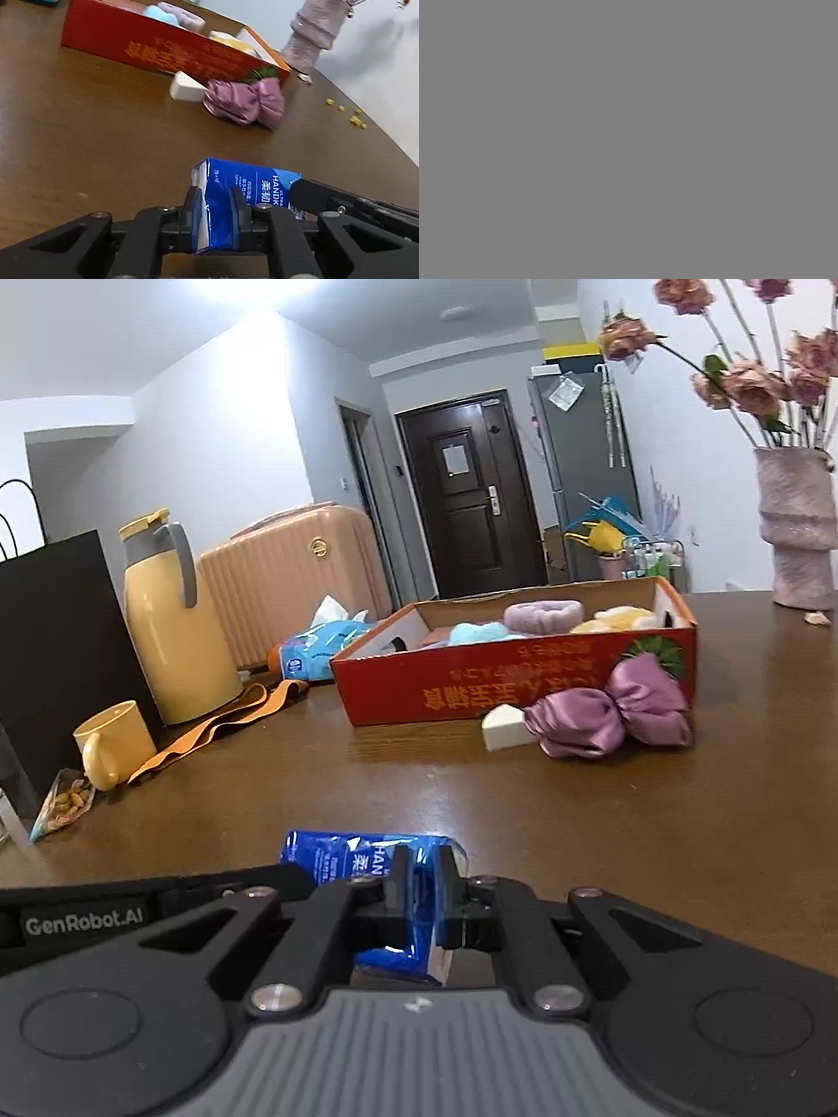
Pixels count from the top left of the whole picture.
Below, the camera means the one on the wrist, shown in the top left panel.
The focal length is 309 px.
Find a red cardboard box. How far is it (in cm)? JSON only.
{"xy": [144, 46], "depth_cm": 37.4}
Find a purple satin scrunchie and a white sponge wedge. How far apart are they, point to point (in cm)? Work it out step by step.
Purple satin scrunchie: pixel (246, 100), depth ≈ 37.0 cm
White sponge wedge: pixel (186, 88), depth ≈ 36.6 cm
Offset across the image ≈ 7.4 cm
Depth offset = 37.0 - 36.6 = 0.4 cm
Distance = √(offset across the image² + depth offset²) = √(7.4² + 0.4²) = 7.4 cm
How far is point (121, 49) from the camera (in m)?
0.371
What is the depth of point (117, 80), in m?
0.342
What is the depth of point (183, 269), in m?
0.180
